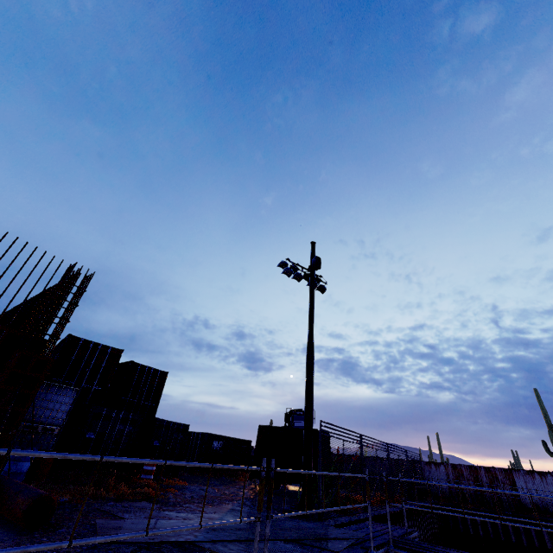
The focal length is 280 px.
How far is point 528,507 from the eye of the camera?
17.3 meters

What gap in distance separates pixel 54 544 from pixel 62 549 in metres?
3.43

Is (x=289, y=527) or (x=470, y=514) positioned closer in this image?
(x=289, y=527)

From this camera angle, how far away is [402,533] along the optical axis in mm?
7652

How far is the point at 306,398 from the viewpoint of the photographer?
35.2 ft

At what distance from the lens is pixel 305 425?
10227 mm

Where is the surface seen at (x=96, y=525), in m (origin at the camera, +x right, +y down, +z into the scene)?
(-3.35, 4.64, 5.14)

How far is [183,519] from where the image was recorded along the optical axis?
629 centimetres

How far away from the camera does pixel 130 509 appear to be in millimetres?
6793

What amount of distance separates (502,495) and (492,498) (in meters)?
0.60

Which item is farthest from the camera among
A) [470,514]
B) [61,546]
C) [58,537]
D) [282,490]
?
[470,514]

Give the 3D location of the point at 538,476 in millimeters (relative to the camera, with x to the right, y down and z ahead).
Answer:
(16835, 12841, 17750)

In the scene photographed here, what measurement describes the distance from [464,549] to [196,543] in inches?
809

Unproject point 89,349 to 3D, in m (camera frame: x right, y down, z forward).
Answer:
(-8.55, 3.34, 12.64)

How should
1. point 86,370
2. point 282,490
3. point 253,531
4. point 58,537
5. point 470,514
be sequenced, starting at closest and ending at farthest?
point 58,537
point 253,531
point 86,370
point 282,490
point 470,514

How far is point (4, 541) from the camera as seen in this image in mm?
4074

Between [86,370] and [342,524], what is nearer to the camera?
[342,524]

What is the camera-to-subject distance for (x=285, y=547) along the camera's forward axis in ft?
16.9

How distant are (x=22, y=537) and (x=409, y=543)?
781cm

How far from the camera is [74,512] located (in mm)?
6074

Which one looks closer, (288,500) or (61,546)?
(61,546)

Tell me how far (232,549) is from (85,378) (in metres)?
10.7

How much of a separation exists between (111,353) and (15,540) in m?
9.94
